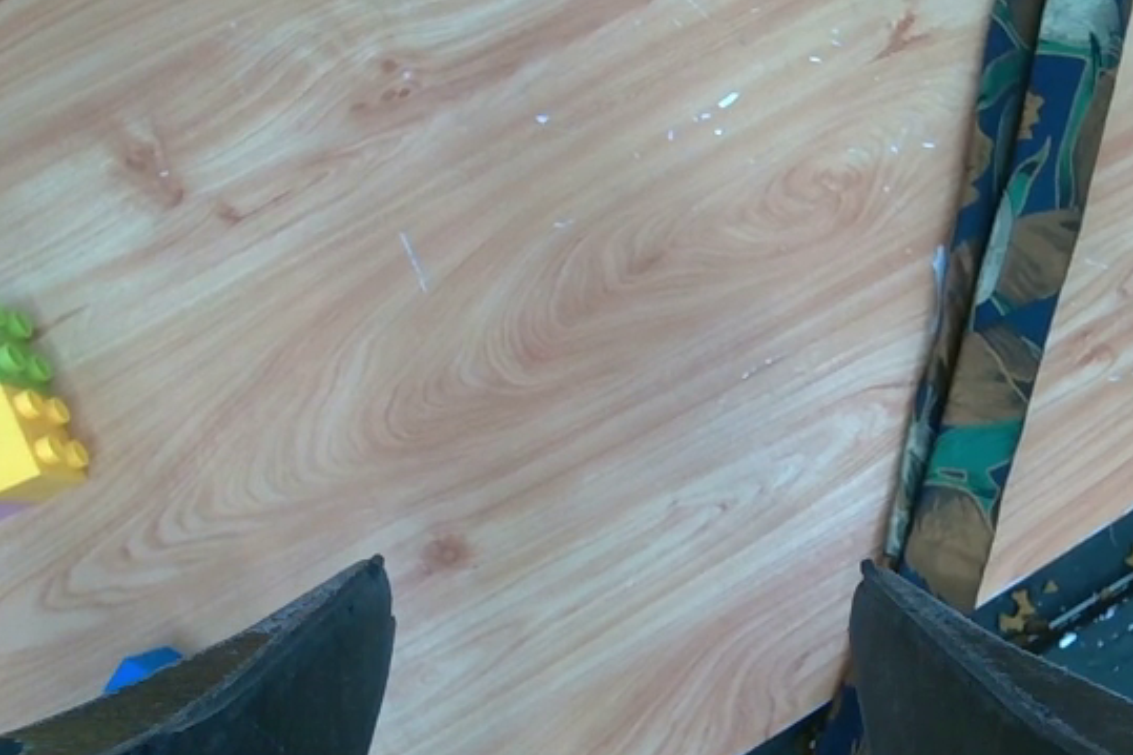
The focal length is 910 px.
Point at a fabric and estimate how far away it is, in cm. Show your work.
Location: (1056, 41)
Edge pixels: (938, 261), (1061, 289)
Size in pixels = sqrt((1061 - 938)^2 + (289 - 261)^2) = 126 px
Physical size ≈ 4.6 cm
Distance = focal length * physical size / size in pixels = 910 * 4.6 / 126 = 33.2 cm
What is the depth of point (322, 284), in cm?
32.1
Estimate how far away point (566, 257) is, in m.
0.330
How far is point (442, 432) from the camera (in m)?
0.322
